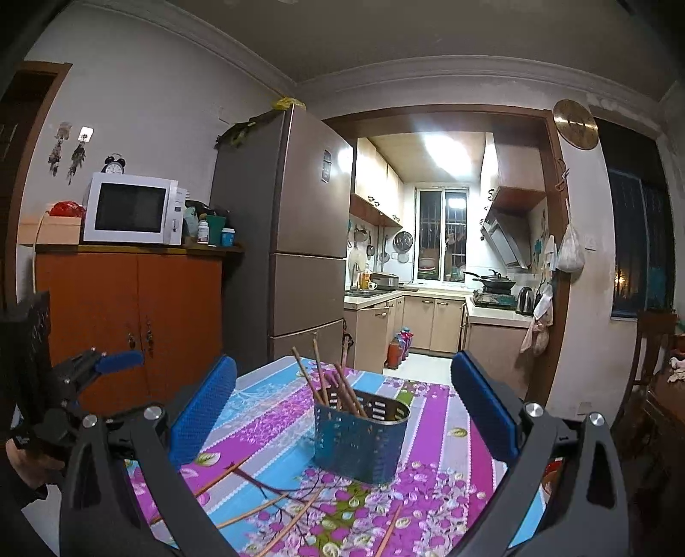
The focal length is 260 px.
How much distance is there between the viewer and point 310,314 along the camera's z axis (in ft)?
4.076

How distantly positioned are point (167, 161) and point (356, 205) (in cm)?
182.8

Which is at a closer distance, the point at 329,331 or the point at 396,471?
the point at 396,471

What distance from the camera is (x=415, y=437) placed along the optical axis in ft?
1.526

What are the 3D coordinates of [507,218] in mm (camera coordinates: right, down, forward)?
(1440, -571, 1939)

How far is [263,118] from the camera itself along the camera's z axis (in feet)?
3.578

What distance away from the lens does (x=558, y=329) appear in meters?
1.087

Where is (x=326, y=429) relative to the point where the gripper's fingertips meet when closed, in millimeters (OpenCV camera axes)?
(-27, 188, 230)

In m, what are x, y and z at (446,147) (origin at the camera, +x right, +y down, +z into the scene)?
(1.060, -1.405, 2.298)

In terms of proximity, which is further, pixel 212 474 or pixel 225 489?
pixel 212 474

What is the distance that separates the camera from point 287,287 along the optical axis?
43.14 inches

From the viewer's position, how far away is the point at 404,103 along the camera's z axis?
141.2cm

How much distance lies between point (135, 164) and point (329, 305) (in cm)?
126.5

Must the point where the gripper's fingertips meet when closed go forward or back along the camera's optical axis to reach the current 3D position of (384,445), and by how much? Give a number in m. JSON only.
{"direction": "forward", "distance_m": 0.191}

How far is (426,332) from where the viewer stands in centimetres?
313.5

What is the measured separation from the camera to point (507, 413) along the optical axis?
0.068 m

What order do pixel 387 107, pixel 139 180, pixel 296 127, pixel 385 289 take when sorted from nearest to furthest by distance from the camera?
pixel 139 180 → pixel 296 127 → pixel 387 107 → pixel 385 289

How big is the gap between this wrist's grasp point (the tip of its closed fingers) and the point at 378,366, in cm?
222.1

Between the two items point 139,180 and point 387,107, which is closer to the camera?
point 139,180

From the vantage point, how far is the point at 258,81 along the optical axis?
4.708 feet

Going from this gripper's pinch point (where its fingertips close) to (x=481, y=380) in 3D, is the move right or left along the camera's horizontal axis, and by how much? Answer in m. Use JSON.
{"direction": "right", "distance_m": 0.053}

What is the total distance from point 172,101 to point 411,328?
3.291 meters

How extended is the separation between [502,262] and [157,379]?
11.501 feet

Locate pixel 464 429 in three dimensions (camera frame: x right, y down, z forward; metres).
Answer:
(0.270, 0.326, 0.479)

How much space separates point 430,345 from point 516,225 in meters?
1.831

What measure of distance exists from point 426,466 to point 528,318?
158.2 centimetres

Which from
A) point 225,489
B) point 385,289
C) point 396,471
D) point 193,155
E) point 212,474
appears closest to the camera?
point 225,489
